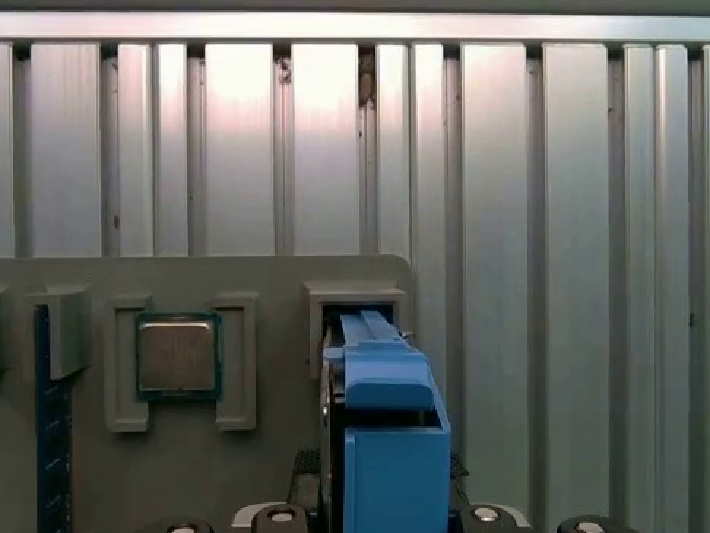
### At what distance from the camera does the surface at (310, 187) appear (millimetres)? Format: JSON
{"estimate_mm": 271}

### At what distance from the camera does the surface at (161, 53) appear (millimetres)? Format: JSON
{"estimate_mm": 264}

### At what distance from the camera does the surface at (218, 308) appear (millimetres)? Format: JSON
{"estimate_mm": 254}

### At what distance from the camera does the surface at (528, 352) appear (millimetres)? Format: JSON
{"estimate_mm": 281}

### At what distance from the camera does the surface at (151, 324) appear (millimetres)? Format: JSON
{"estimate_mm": 246}

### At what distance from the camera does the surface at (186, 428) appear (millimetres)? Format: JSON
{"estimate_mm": 260}

